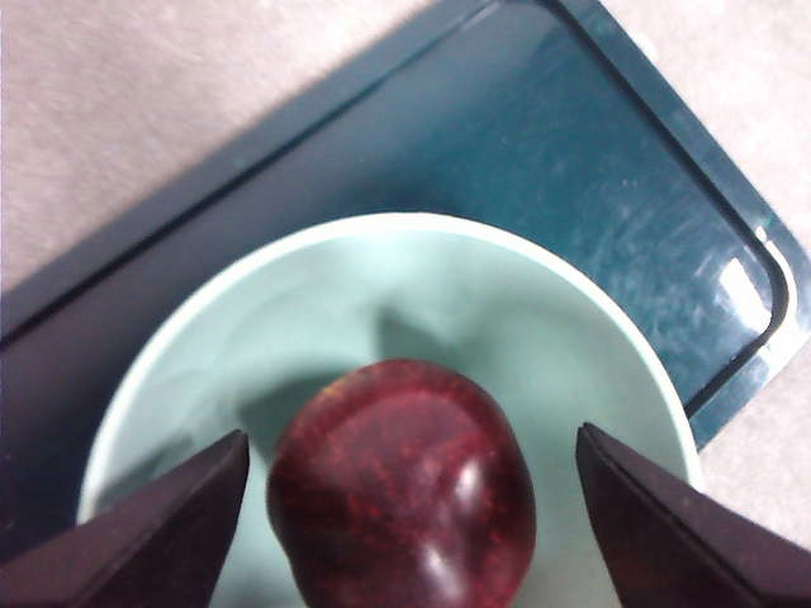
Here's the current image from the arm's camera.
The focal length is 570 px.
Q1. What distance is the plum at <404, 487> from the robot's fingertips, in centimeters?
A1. 1.6 centimeters.

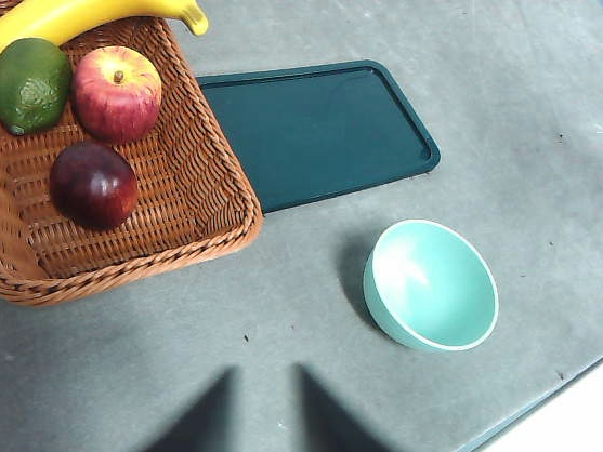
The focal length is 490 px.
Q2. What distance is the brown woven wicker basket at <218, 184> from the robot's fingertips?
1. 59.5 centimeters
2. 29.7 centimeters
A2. 2

